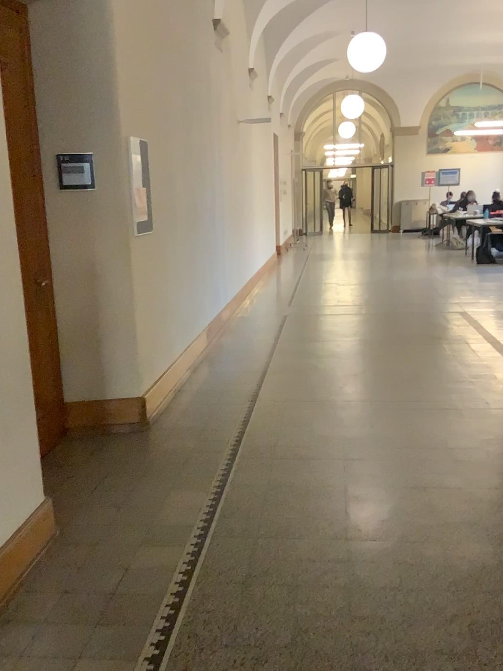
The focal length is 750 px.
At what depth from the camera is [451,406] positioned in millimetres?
4984

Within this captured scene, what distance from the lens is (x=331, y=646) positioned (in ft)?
8.02

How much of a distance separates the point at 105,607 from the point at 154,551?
0.46 m

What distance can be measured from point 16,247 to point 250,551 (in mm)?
2300

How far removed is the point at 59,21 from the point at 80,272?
1.42m

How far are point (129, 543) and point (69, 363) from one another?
176cm

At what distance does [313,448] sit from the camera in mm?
4346

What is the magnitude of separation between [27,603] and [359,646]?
1.23 meters

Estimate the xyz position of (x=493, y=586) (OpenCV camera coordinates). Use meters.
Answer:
(0.91, 0.94, 2.79)

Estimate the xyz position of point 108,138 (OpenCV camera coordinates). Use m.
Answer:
(-0.85, -1.18, 4.53)

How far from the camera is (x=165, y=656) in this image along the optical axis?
241cm

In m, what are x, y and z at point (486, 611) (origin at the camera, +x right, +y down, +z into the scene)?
(0.83, 0.98, 2.63)

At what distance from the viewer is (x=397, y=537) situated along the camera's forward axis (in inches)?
127

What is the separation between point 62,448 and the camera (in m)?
4.44

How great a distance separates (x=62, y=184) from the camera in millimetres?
4526

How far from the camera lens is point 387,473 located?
12.9ft

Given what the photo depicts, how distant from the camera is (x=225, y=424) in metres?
4.87
